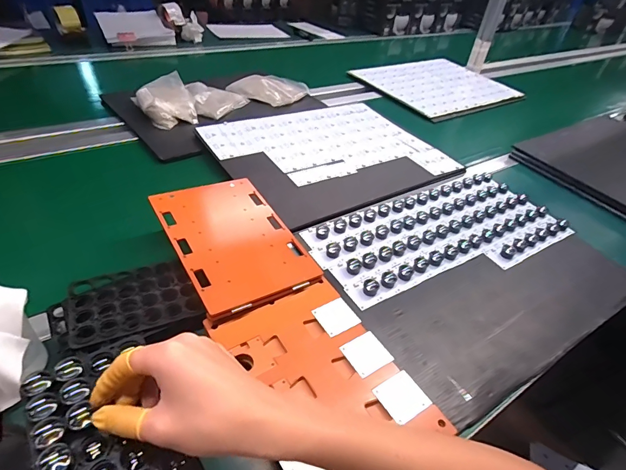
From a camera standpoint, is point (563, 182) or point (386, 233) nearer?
point (386, 233)

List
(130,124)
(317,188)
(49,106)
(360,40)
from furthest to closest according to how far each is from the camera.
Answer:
(360,40)
(49,106)
(130,124)
(317,188)

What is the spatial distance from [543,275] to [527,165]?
36.0cm

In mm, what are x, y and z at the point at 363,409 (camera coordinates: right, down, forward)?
(52, 179, 398)

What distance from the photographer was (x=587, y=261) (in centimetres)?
67.3

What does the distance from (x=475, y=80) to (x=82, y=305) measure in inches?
53.02

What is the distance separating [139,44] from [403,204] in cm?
102.3

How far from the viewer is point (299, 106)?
1023mm

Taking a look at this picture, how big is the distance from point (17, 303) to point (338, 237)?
1.393 ft

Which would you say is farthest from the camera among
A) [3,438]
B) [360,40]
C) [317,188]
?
[360,40]

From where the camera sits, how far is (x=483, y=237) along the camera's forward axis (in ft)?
2.160

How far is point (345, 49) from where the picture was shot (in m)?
1.680

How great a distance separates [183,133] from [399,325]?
1.981 ft

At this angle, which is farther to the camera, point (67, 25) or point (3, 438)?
point (67, 25)

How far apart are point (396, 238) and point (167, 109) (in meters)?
0.572

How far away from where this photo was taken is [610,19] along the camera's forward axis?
2.075m

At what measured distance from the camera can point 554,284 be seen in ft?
2.103

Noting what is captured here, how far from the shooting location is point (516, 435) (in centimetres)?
87.1

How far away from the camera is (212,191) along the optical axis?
60.3 centimetres

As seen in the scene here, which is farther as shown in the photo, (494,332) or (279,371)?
(494,332)

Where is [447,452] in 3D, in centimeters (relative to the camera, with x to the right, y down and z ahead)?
(10.5, 16.9, 30.0)

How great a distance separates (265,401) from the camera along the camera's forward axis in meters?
0.280

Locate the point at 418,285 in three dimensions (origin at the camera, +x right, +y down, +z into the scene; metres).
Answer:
(0.156, 0.074, 0.568)
